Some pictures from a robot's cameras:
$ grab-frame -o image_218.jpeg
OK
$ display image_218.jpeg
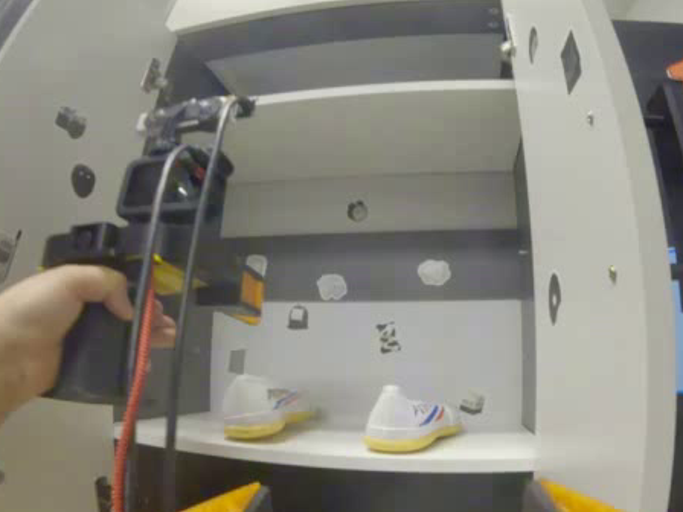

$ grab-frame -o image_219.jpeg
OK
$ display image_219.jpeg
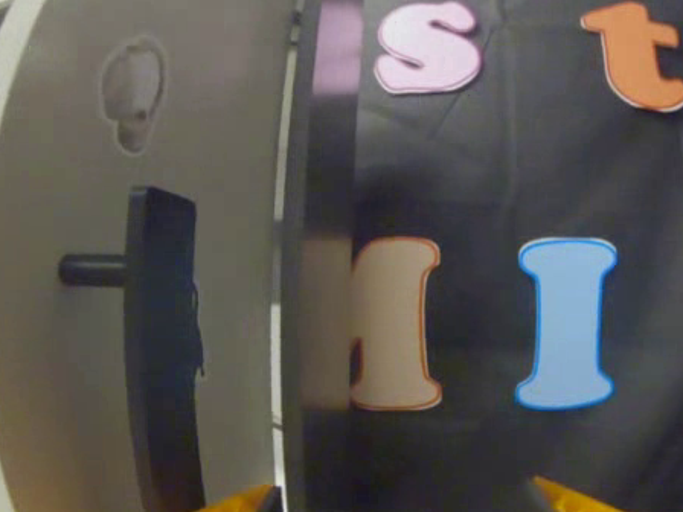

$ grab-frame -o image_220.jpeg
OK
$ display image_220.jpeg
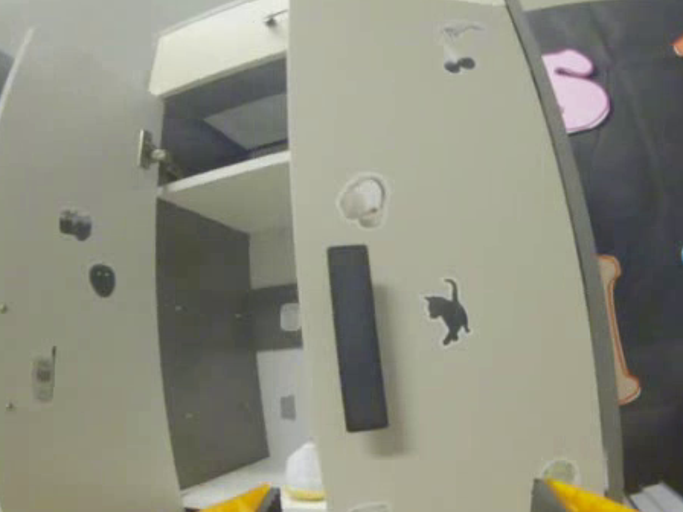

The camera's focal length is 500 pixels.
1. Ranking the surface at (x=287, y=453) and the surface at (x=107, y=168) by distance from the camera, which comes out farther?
The surface at (x=287, y=453)
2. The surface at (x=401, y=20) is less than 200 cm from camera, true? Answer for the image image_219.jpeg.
Yes
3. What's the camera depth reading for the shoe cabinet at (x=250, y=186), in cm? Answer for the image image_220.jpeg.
68.2 cm
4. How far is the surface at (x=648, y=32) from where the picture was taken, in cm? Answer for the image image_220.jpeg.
87.3 cm
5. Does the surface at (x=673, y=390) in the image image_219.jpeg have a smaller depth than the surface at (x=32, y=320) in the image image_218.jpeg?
No
